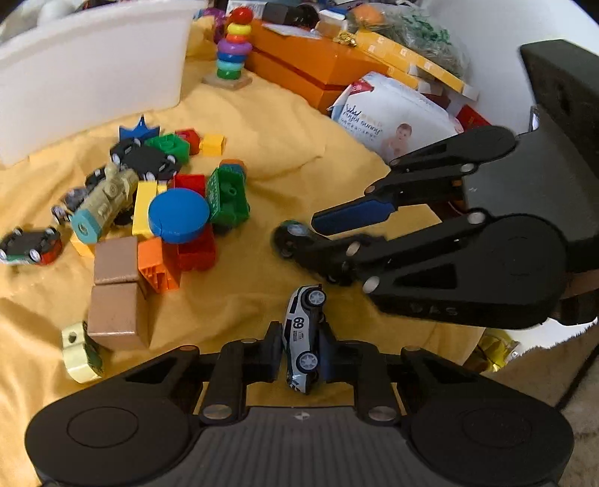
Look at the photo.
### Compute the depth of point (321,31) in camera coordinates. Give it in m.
0.368

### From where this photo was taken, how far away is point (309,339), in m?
0.145

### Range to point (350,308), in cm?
18.9

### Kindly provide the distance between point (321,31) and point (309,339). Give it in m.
0.514

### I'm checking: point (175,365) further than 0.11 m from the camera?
no

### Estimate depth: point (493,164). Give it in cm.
11.1

